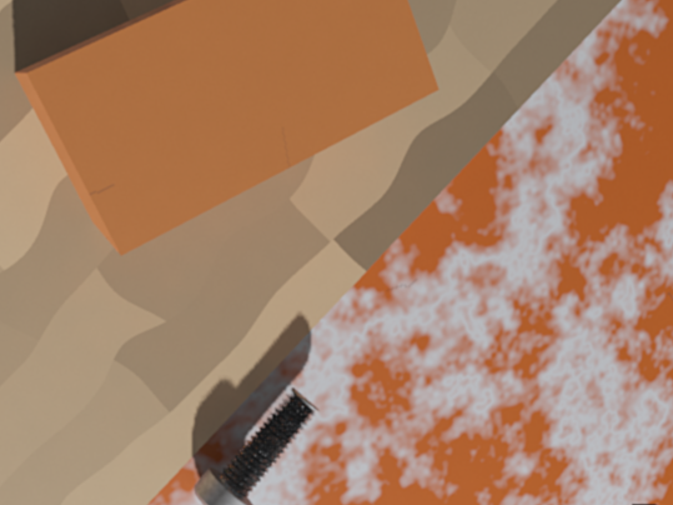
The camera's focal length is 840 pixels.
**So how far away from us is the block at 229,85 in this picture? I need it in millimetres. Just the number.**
163

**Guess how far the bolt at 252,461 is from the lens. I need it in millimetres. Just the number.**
216

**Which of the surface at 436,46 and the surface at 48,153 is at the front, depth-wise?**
surface at 48,153

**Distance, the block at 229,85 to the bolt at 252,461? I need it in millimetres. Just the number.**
102

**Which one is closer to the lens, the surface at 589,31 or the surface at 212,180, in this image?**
surface at 212,180

